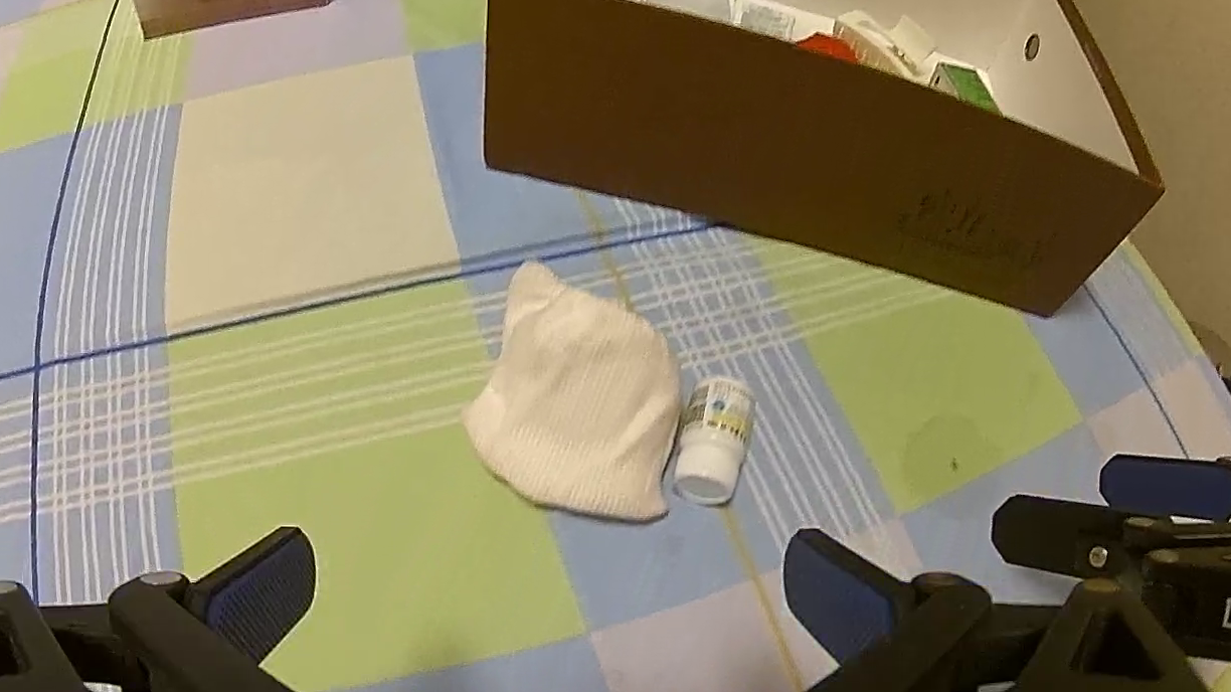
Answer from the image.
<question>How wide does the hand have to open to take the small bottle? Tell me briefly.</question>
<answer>A grasp on the small bottle requires a jaw opening of about 1.1 in.</answer>
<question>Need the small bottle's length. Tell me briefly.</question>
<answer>The length of the small bottle is about 2.0 in.</answer>
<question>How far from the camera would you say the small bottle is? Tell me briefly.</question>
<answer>The camera is separated from the small bottle by 11.2 in.</answer>
